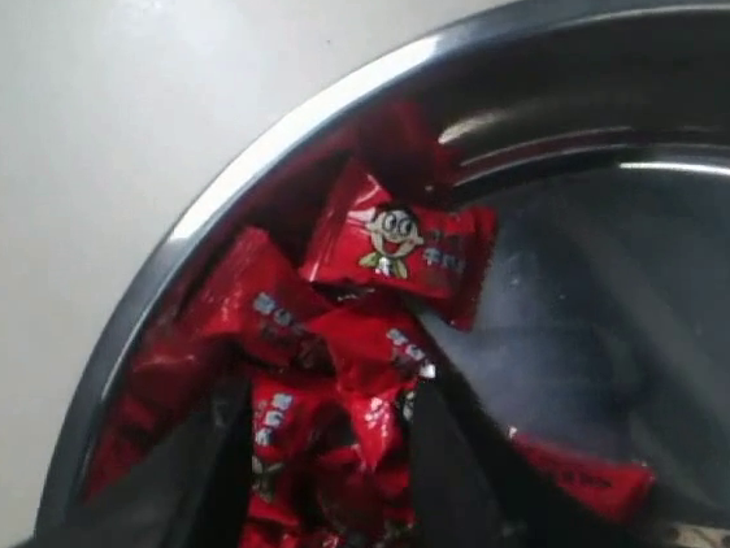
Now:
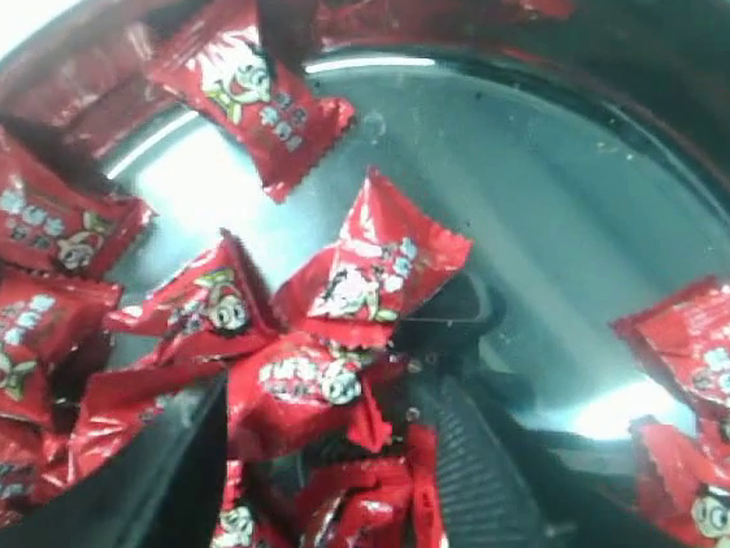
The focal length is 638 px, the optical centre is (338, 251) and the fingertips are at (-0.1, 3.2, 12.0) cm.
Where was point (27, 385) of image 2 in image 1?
[278, 486]
